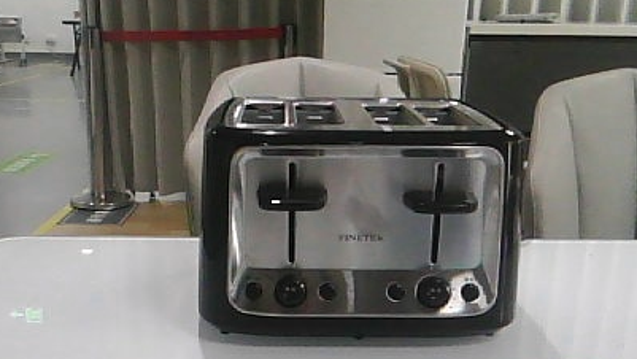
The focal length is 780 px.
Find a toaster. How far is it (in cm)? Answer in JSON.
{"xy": [362, 216], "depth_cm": 61.5}
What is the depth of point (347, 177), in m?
0.604
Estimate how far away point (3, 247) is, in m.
0.891
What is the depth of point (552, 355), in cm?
64.0
